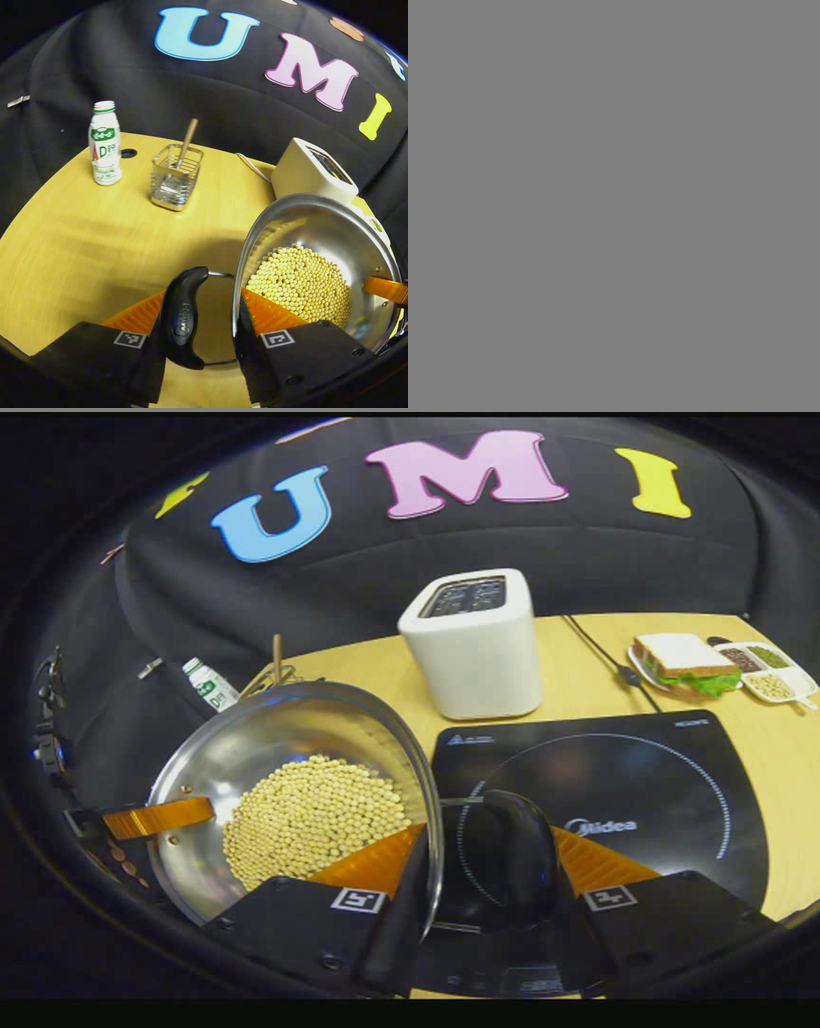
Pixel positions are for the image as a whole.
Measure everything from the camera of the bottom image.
[INFO] estimated depth of the white toaster at pixel x=474, y=643: 24 centimeters.
[INFO] spatial distance the induction cooktop at pixel x=630, y=785 to the sandwich plate at pixel x=682, y=666: 20 centimeters.
[INFO] the sandwich plate at pixel x=682, y=666 depth value: 20 centimeters.
[INFO] farther from camera (pixel x=489, y=547 vs the induction cooktop at pixel x=630, y=785): Pixel x=489, y=547.
[INFO] d(pixel x=489, y=547, the white toaster at pixel x=474, y=643): 47 centimeters.
[INFO] deeper of pixel x=602, y=764 and pixel x=377, y=626: Pixel x=377, y=626.
